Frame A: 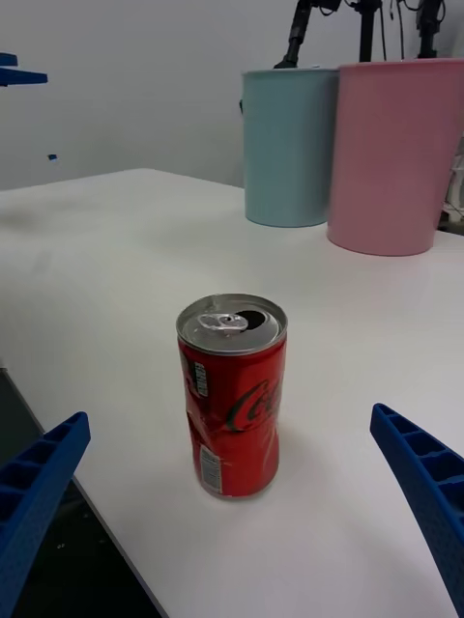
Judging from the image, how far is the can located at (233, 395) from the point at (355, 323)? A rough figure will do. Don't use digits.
Twenty-three centimetres.
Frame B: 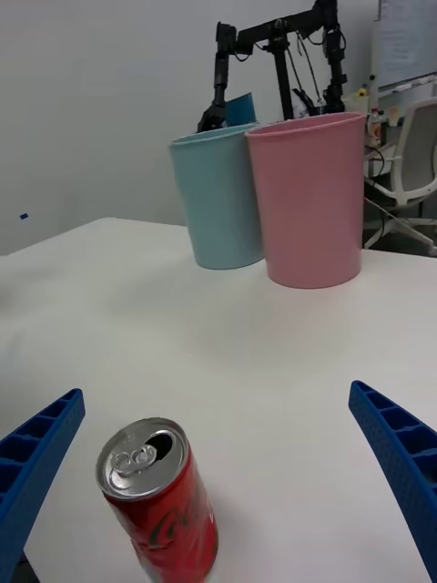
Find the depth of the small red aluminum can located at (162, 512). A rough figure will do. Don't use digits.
Eighteen centimetres.
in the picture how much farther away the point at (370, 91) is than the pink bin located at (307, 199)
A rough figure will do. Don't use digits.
Two hundred forty-five centimetres.
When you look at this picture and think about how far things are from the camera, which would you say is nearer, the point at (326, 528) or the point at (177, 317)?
The point at (326, 528).
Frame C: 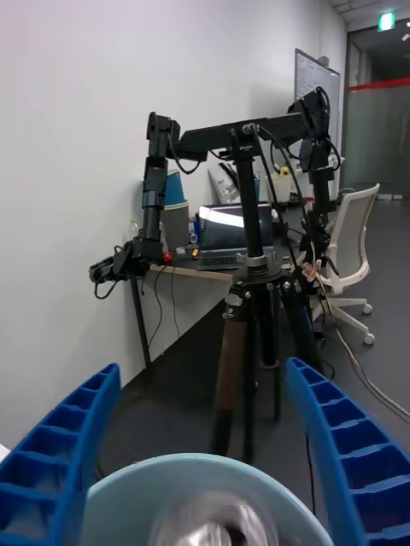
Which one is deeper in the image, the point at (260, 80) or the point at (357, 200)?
The point at (260, 80).
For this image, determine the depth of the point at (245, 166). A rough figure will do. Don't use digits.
Sixty-one centimetres.
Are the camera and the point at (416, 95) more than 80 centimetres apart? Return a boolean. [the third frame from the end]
False
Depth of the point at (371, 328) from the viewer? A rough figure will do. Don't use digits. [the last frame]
Two hundred twenty-one centimetres.
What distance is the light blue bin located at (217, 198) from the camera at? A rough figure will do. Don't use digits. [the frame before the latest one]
Fifty-eight centimetres.
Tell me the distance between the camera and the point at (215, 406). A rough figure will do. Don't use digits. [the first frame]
Seventeen centimetres.
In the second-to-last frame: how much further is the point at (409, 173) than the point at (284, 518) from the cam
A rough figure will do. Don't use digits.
One hundred ninety-five centimetres.
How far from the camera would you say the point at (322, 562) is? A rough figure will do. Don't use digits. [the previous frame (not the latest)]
Twenty-three centimetres.
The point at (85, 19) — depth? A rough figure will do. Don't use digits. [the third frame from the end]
One hundred thirty-one centimetres.
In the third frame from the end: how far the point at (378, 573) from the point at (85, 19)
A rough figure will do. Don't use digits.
One hundred seventy-one centimetres.
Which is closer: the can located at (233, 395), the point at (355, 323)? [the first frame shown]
The can located at (233, 395).
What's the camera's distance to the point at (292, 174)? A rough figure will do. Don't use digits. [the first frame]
Fifty-eight centimetres.
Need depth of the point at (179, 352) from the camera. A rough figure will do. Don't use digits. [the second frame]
Forty-five centimetres.
